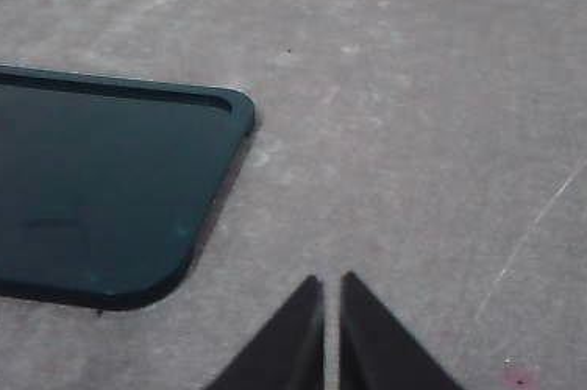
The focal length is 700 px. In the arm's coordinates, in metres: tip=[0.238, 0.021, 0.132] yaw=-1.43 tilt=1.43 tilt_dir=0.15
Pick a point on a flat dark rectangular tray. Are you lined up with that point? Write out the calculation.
Flat dark rectangular tray: at (2, 178)
Spot straight below the gripper: below the picture
Gap right in the picture ≈ -0.155 m
Gap up in the picture ≈ 0.186 m
Picture right, in the arm's axes = (cos(yaw), sin(yaw)) = (cos(-1.43), sin(-1.43)) = (0.140, -0.990)
Picture up, in the arm's axes = (-sin(yaw), cos(yaw)) = (0.990, 0.140)
Move = gap right × picture right + gap up × picture up = -0.155 × (0.140, -0.990) + 0.186 × (0.990, 0.140) = (0.162, 0.179) m
Target = tip + move = (0.238, 0.021) + (0.162, 0.179) = (0.400, 0.200) m
Distance to move = √(0.162² + 0.179²) = 0.241 m
Lined up (within 0.02 m)? 0.241 ≥ 0.02, so no
